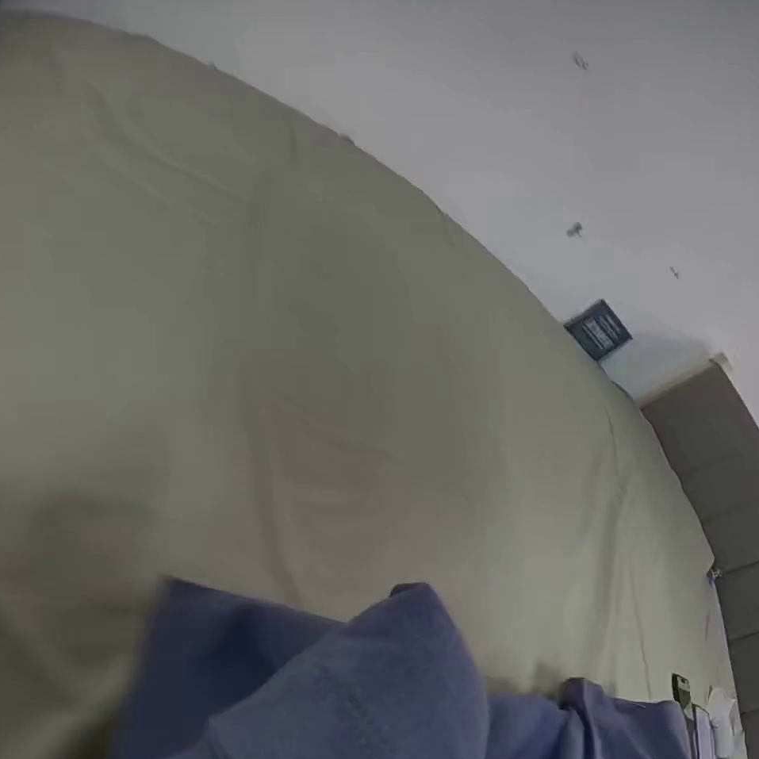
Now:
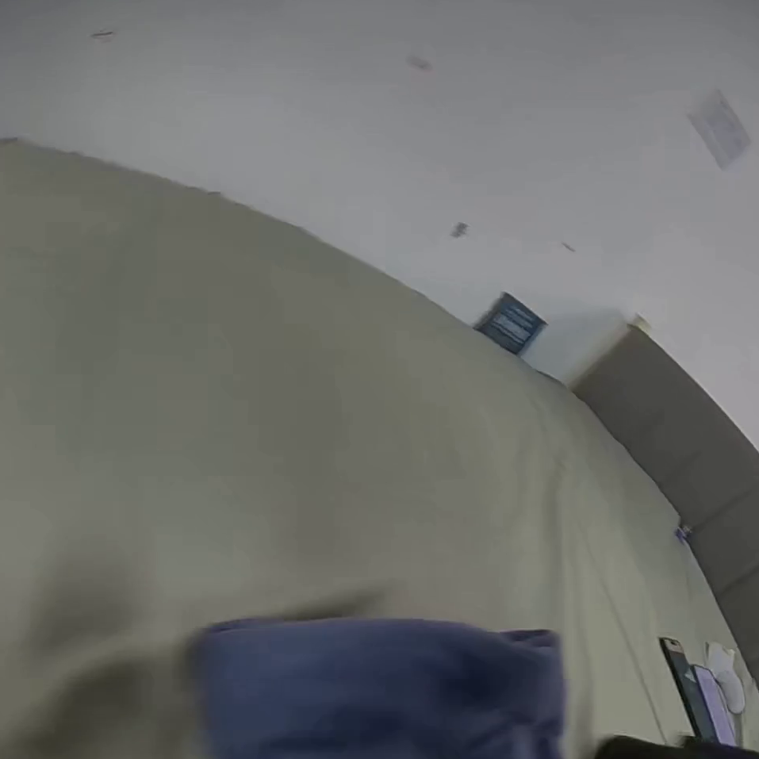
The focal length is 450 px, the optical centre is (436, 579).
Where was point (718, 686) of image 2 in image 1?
[712, 729]
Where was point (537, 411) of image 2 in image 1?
[607, 423]
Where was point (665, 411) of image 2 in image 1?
[727, 453]
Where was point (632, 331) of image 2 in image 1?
[712, 366]
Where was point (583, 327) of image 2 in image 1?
[666, 350]
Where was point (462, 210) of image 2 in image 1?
[578, 204]
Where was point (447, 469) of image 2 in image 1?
[522, 469]
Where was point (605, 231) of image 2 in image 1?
[712, 262]
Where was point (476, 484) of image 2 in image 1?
[545, 491]
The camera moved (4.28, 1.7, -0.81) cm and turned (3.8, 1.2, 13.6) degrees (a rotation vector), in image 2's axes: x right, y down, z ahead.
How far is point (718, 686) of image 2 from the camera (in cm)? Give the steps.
Match in image 1: (712, 729)
Lens distortion: too large to triangulate
Depth by eye: about 66.6 cm
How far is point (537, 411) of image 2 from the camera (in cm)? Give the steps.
Match in image 1: (607, 423)
Lens distortion: too large to triangulate
Depth by eye: about 85.9 cm
